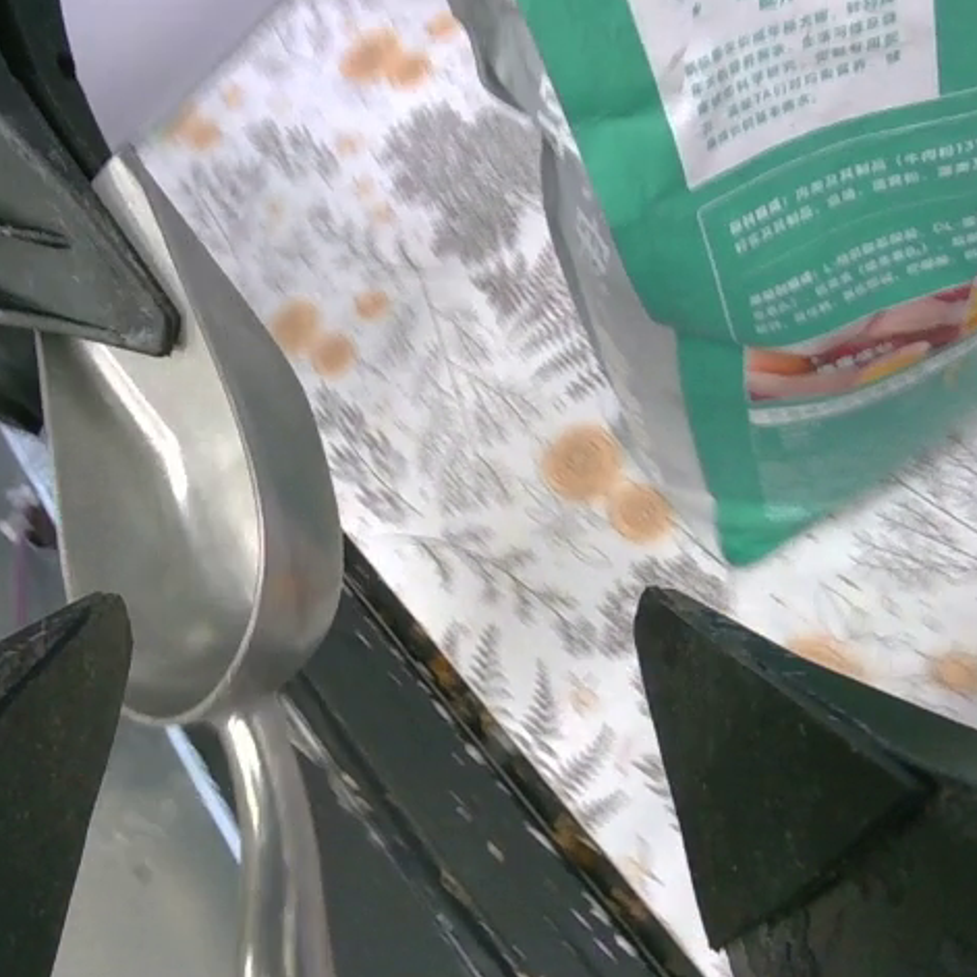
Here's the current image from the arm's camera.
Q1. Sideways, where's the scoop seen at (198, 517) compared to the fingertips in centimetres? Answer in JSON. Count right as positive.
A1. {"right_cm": -4.9}

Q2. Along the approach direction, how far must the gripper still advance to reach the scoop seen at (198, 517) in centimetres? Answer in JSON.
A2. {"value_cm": 6.9}

